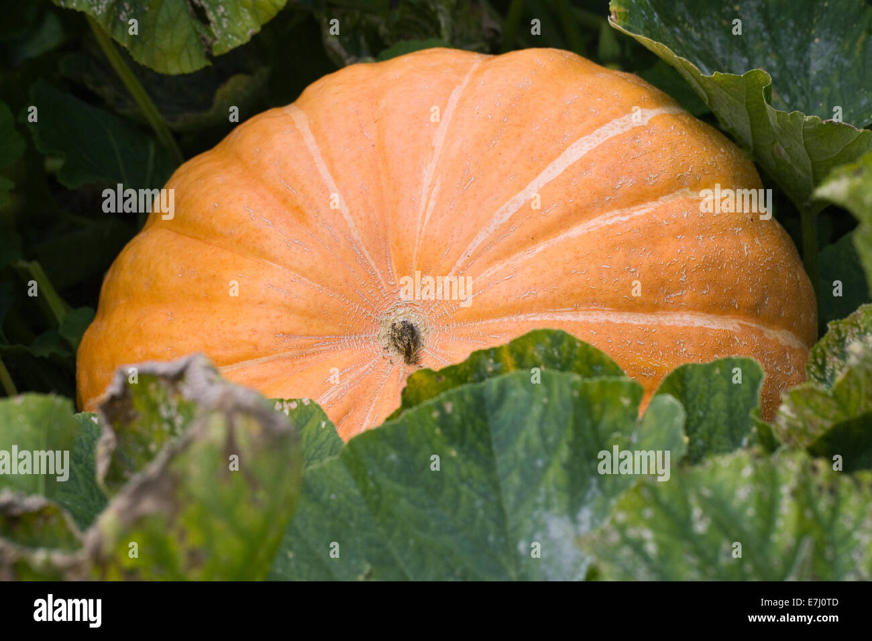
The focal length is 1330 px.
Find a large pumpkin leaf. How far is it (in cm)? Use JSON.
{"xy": [476, 482], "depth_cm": 77.8}
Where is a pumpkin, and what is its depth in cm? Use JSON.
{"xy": [453, 237], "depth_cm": 99.3}
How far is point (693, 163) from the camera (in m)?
1.03
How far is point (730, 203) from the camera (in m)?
1.04
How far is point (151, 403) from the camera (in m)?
0.73
